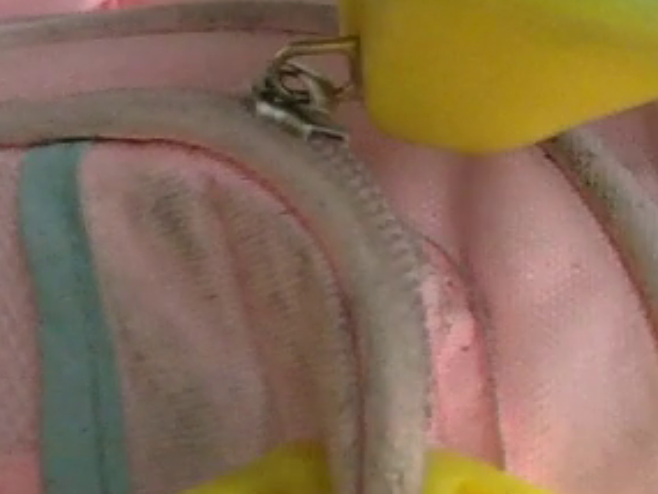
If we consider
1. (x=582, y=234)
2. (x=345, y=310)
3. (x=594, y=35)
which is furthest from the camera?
(x=582, y=234)

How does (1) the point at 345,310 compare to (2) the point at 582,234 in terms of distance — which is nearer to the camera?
(1) the point at 345,310

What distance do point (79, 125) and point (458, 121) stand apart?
0.050 metres

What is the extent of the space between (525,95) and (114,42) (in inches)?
3.23

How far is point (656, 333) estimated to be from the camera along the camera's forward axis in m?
0.109

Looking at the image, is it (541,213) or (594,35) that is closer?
(594,35)

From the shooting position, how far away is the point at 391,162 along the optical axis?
0.123 metres

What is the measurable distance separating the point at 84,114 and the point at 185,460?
0.147 ft

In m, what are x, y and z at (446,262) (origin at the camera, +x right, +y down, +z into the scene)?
(0.015, 0.002, 0.117)

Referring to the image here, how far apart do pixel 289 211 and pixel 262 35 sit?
0.047m

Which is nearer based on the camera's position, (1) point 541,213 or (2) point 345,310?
(2) point 345,310

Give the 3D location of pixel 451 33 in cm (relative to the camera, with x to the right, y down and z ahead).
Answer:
(1.0, -1.8, 7.5)

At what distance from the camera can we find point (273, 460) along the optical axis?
90 mm

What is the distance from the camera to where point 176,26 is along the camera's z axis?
142 mm

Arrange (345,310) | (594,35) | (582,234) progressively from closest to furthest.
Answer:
(594,35), (345,310), (582,234)

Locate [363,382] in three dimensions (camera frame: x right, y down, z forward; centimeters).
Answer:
(0.3, 1.2, 8.7)

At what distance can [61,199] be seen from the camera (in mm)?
115

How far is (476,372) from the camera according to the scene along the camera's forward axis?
11.2 centimetres

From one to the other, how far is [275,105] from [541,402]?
0.047m

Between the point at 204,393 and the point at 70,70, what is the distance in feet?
0.213

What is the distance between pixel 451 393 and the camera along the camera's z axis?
0.362ft

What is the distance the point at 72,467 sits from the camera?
11.0 cm

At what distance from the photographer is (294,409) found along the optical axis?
3.92 inches
